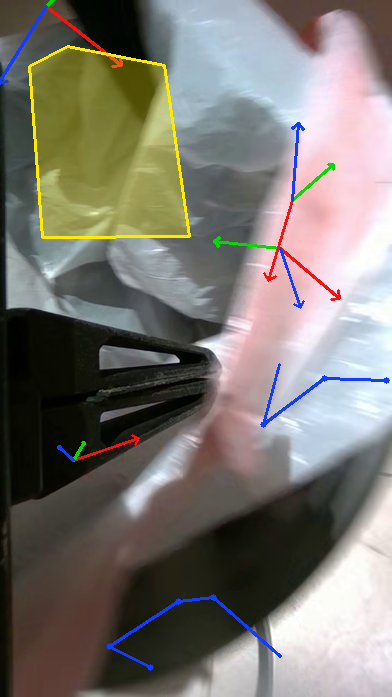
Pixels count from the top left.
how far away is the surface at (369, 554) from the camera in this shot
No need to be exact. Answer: 34 cm.
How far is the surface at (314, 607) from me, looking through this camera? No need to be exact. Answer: 33 cm.
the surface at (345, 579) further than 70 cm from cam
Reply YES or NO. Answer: NO.
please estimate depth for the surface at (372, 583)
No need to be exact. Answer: 33 cm.
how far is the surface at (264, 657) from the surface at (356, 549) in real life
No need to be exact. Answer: 13 cm.
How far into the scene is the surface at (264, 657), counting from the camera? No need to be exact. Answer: 32 cm.
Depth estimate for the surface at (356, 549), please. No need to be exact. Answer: 34 cm.
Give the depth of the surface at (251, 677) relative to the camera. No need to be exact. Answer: 31 cm.
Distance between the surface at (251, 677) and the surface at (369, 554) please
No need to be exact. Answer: 15 cm.
